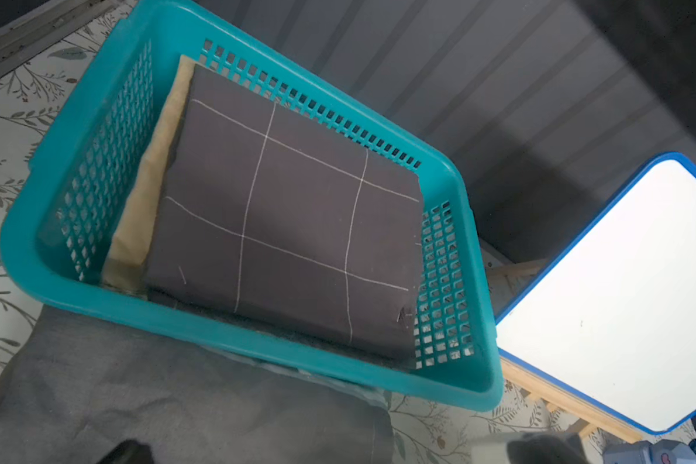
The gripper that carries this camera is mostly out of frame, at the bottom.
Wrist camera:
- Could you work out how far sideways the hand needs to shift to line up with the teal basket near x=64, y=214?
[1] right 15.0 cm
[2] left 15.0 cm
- [2] left 15.0 cm
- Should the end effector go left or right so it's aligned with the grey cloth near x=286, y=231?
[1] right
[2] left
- [2] left
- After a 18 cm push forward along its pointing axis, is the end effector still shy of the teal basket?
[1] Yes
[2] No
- [2] No
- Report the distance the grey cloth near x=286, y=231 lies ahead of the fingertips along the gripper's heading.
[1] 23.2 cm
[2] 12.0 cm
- [1] 23.2 cm
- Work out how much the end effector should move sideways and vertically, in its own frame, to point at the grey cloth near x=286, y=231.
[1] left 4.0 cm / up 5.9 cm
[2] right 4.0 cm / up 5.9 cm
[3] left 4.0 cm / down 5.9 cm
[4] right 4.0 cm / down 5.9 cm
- [3] left 4.0 cm / down 5.9 cm
